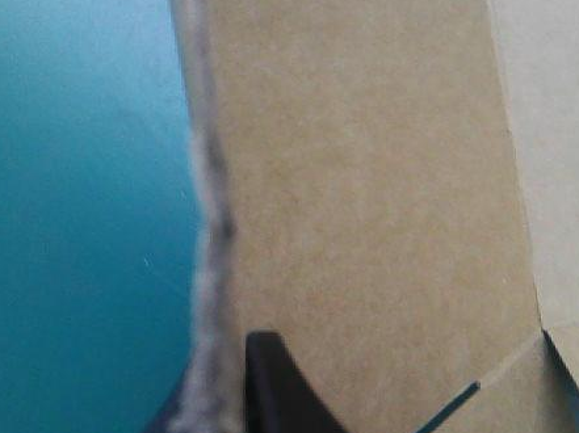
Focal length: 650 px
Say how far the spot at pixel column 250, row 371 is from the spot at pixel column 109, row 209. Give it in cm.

25.2

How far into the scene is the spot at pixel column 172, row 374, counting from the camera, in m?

0.330

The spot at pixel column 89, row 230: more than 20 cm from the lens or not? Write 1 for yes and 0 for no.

1

